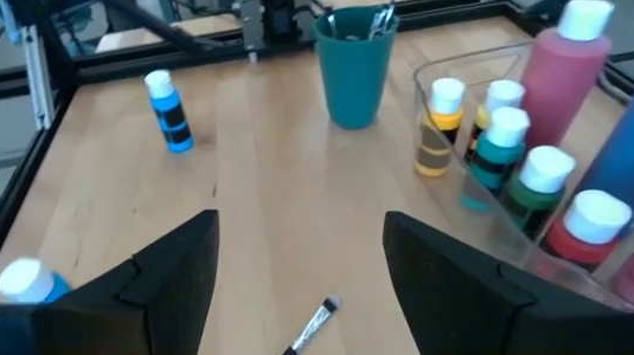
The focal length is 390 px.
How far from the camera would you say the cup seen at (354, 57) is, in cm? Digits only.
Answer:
39.1
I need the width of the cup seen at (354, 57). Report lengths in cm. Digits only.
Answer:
6.9
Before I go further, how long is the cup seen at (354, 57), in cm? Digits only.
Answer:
13.6
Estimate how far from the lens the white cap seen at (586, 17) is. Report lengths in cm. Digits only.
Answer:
28.0
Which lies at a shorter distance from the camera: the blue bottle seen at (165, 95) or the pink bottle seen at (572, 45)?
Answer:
pink bottle
